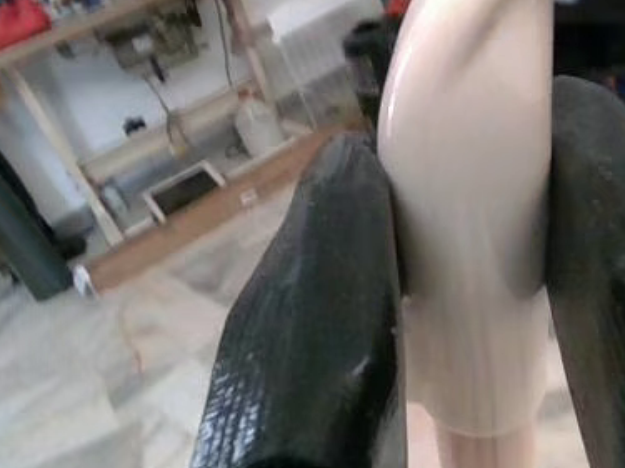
The picture puts the spot at (575, 199) at a depth of 69 millimeters.
The picture puts the spot at (419, 125) at a depth of 72 millimeters.
The spot at (389, 112) lies at roughly 74 millimeters from the camera.
Straight-line distance, the spot at (419, 125) to the spot at (389, 112): 4 millimeters.
The distance separating the spot at (519, 253) and the spot at (575, 199) is roughly 15 millimeters.
The camera's distance to the spot at (489, 94) comes out to 69 millimeters.
The range from the camera to the spot at (474, 343) is 94 millimeters.
From where the picture was taken, the spot at (507, 27) is about 66 millimeters away.
